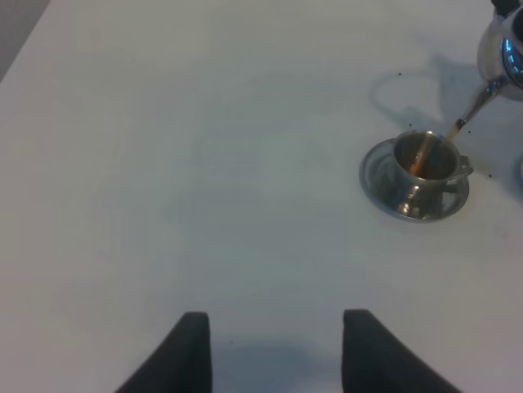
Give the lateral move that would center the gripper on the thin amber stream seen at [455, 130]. right 173 millimetres
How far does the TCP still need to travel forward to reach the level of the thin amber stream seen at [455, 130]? 345 millimetres
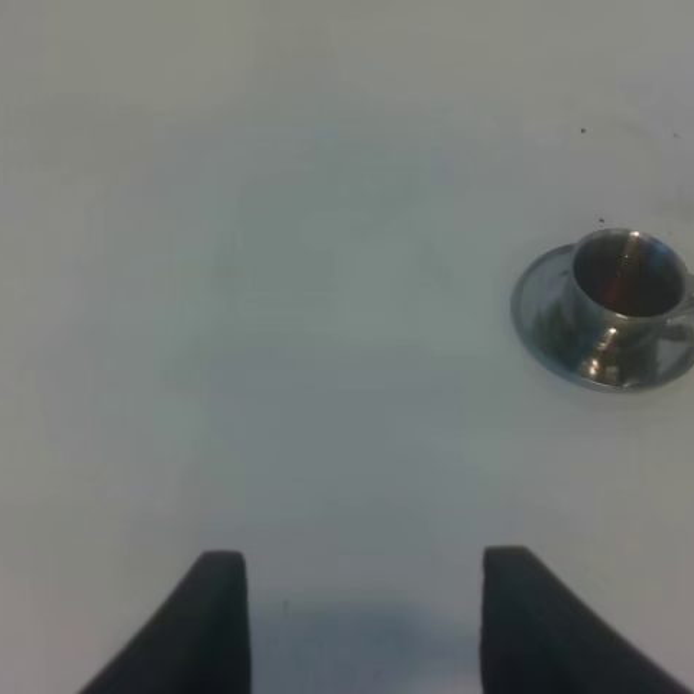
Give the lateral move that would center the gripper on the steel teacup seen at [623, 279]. right 127 millimetres
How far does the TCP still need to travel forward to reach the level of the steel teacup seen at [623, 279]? 286 millimetres
